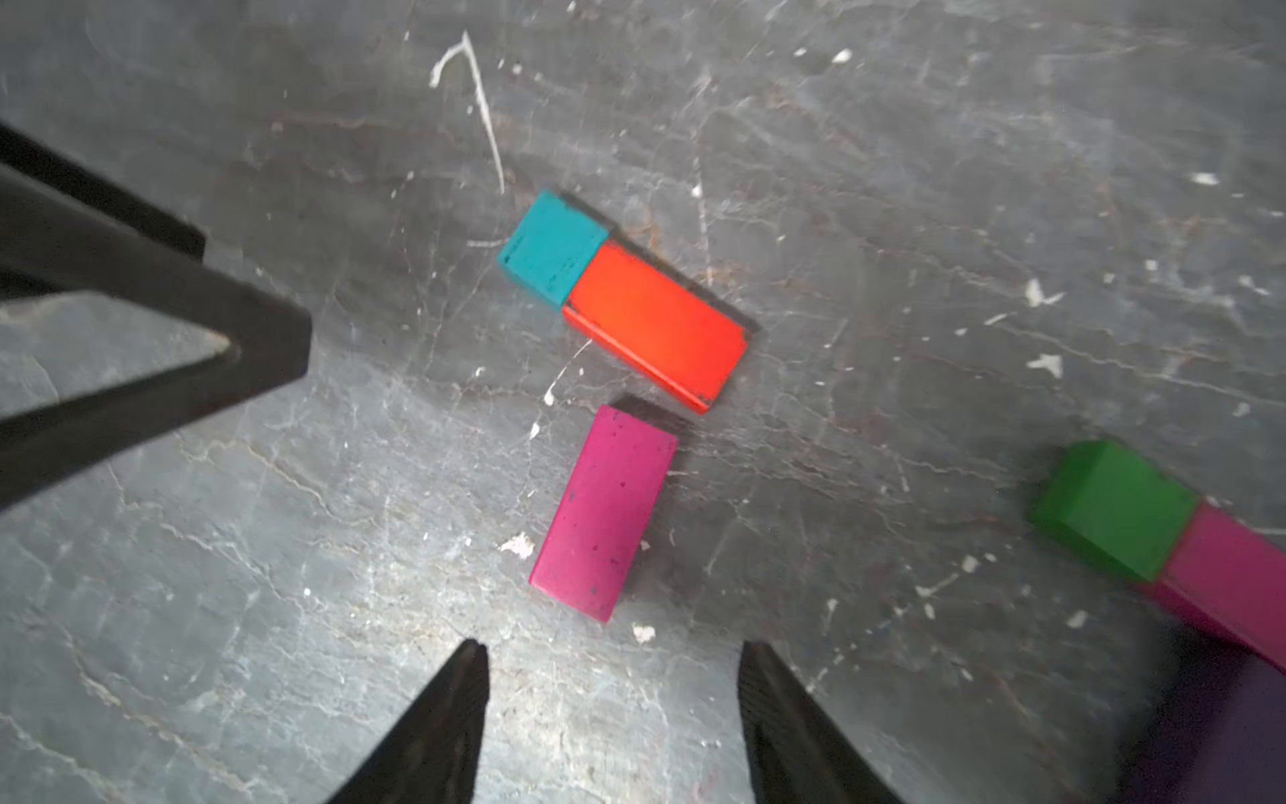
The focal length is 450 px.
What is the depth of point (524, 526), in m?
0.16
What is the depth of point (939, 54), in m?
0.17
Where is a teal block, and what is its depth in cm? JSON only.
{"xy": [554, 246], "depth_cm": 15.9}
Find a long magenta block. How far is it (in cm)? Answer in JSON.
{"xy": [603, 512], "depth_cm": 14.7}
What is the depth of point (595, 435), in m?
0.15
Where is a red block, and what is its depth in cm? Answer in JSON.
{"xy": [658, 326], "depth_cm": 15.3}
